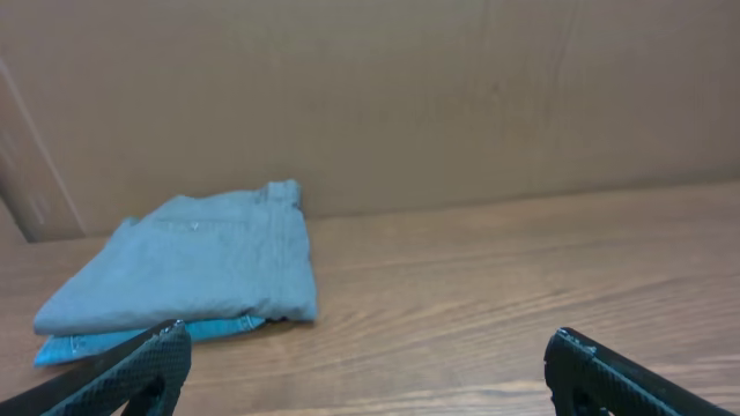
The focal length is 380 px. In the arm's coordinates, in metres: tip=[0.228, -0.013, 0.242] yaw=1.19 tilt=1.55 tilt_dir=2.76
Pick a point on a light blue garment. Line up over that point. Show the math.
Light blue garment: at (73, 347)
Where the gripper would land: below the picture
Gap right in the picture: about -0.320 m
Gap up in the picture: about 0.208 m
Picture right, in the arm's axes = (cos(yaw), sin(yaw)) = (cos(1.19), sin(1.19)) = (0.372, 0.928)
Picture up, in the arm's axes = (-sin(yaw), cos(yaw)) = (-0.928, 0.372)
Move = gap right * picture right + gap up * picture up = -0.320 * (0.372, 0.928) + 0.208 * (-0.928, 0.372) = (-0.312, -0.220) m
New position = tip + move = (0.228, -0.013) + (-0.312, -0.220) = (-0.084, -0.233) m
Distance to move = sqrt((-0.312)^2 + (-0.220)^2) = 0.382 m
Lined up before the move (within 0.02 m)? 0.382 >= 0.02, so no
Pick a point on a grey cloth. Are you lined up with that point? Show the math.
Grey cloth: at (206, 261)
Where the gripper would land: below the picture
Gap right in the picture: about -0.201 m
Gap up in the picture: about 0.293 m
Picture right, in the arm's axes = (cos(yaw), sin(yaw)) = (cos(1.19), sin(1.19)) = (0.372, 0.928)
Picture up, in the arm's axes = (-sin(yaw), cos(yaw)) = (-0.928, 0.372)
Move = gap right * picture right + gap up * picture up = -0.201 * (0.372, 0.928) + 0.293 * (-0.928, 0.372) = (-0.347, -0.078) m
New position = tip + move = (0.228, -0.013) + (-0.347, -0.078) = (-0.119, -0.091) m
Distance to move = sqrt((-0.347)^2 + (-0.078)^2) = 0.356 m
Lined up (within 0.02 m)? 0.356 >= 0.02, so no
